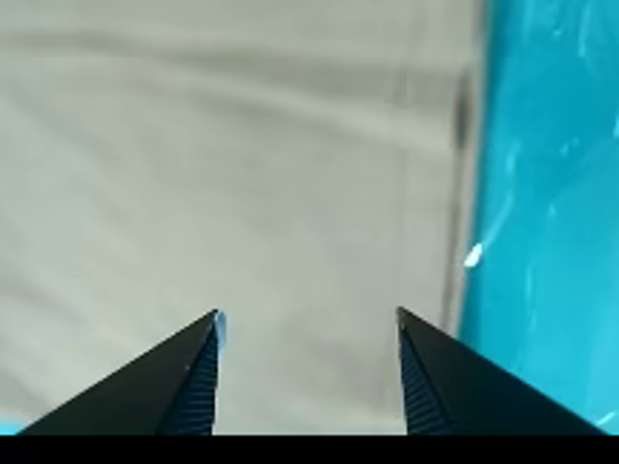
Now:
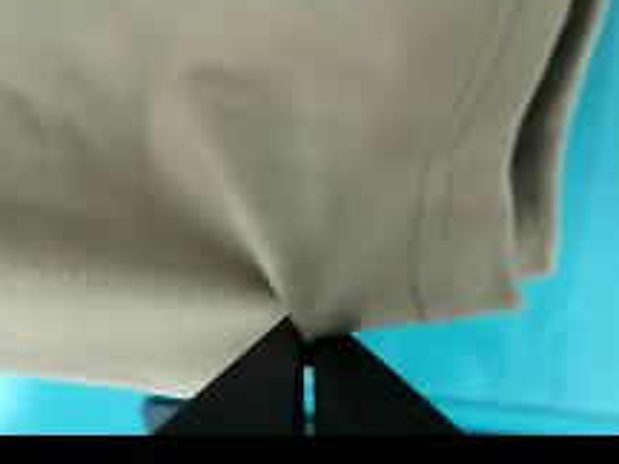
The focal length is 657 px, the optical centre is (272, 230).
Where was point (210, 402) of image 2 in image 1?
on the gripper
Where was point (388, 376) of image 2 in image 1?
on the gripper
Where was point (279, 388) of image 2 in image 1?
on the gripper
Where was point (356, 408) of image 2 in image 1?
on the gripper
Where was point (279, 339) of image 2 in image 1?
on the gripper
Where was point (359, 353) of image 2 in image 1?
on the gripper
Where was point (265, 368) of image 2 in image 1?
on the gripper
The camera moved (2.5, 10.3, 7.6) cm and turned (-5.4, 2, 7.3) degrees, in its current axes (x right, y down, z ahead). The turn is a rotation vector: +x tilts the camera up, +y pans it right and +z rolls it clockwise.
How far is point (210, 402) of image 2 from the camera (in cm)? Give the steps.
In image 1: it moves with the camera, so can't triangulate
Estimated depth ≈ 11.5 cm
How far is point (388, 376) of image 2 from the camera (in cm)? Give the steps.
In image 1: it moves with the camera, so can't triangulate
Estimated depth ≈ 12.8 cm
